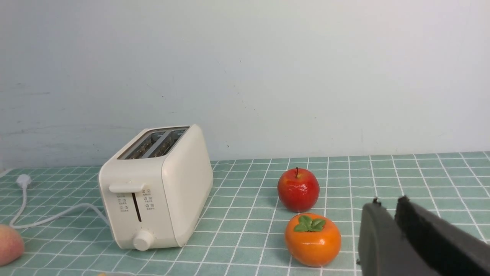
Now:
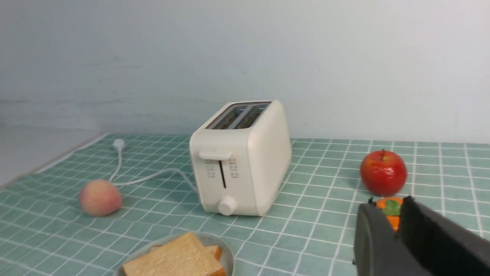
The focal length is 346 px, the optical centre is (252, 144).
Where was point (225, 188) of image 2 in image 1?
[140, 221]
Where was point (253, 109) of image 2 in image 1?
[171, 135]
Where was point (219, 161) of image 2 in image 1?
[133, 194]
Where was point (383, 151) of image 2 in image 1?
[296, 168]
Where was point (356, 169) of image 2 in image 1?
[276, 188]
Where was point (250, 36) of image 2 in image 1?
[164, 61]
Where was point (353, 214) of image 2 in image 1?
[273, 233]
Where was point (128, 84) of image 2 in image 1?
[32, 114]
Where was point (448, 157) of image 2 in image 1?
[356, 170]
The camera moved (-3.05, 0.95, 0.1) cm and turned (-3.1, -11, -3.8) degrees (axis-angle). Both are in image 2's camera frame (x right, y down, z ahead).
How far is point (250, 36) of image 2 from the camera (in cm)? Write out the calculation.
Match in image 1: (164, 61)
Lens distortion: small
With the camera's turn undone = (164, 61) rotated by (3.1, 11, 3.8) degrees = (238, 40)
Parallax in x = 238 - 250 = -12 px
Pixels from centre = 238 - 252 = -14 px
Depth = (focal length · move right - pixels from centre · move ahead) / parallax = (346 · (-3.05) - (-14) · 0.1) / (-12) = (-1055.3 - (-1.4)) / (-12) = -1053.9 / (-12) = 87.8 cm
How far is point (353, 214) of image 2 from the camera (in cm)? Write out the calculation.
Match in image 1: (273, 233)
Lens distortion: small
With the camera's turn undone = (273, 233) rotated by (3.1, 11, 3.8) degrees = (335, 219)
Parallax in x = 335 - 353 = -18 px
Pixels from centre = 335 - 252 = 83 px
Depth = (focal length · move right - pixels from centre · move ahead) / parallax = (346 · (-3.05) - 83 · 0.1) / (-18) = (-1055.3 - 8.3) / (-18) = -1063.6 / (-18) = 59.1 cm
